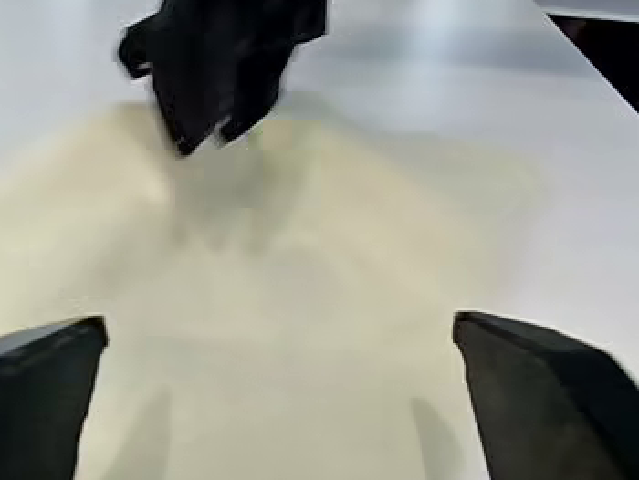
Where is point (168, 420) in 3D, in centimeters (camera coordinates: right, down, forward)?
(-4.2, 5.0, 14.8)

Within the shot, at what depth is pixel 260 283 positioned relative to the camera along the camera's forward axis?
0.662 feet

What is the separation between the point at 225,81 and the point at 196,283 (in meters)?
0.072

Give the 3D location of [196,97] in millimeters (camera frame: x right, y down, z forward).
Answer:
(-43, -49, 202)

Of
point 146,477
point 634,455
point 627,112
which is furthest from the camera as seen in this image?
point 627,112

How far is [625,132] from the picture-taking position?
344mm

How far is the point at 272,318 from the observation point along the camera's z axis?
18.7 centimetres

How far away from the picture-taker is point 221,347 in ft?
0.570

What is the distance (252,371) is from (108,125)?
18.6 centimetres

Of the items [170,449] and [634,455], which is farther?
[170,449]

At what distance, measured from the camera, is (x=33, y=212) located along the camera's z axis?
22.9cm

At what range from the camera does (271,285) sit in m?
0.202

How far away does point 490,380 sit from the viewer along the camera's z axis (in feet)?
0.280

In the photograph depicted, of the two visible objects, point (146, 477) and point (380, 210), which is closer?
point (146, 477)

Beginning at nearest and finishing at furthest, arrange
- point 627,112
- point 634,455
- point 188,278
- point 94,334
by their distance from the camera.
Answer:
1. point 634,455
2. point 94,334
3. point 188,278
4. point 627,112

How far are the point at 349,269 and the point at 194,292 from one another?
0.059m

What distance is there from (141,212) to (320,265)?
80 mm

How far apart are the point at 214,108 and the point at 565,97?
27.2cm

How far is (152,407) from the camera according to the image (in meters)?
0.151

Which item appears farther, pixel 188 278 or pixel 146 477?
pixel 188 278

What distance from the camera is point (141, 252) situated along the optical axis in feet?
0.698

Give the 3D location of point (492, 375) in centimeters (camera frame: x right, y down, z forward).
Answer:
(2.7, 2.1, 8.6)

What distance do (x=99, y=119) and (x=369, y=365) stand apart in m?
0.212
